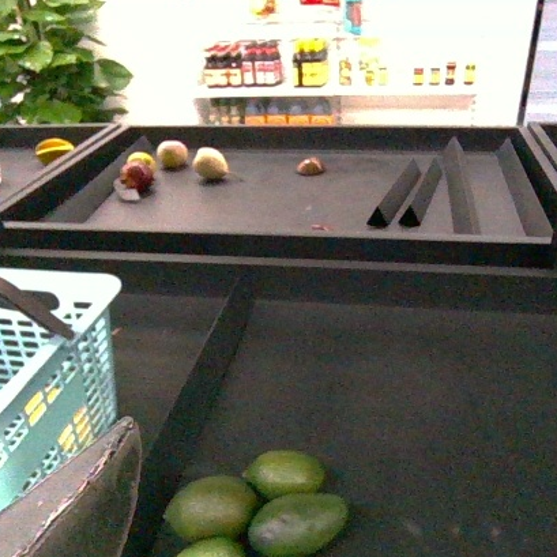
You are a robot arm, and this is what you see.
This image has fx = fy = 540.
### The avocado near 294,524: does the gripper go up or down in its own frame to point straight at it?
down

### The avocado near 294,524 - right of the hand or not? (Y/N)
N

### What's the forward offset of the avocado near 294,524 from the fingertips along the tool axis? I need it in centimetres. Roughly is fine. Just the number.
27

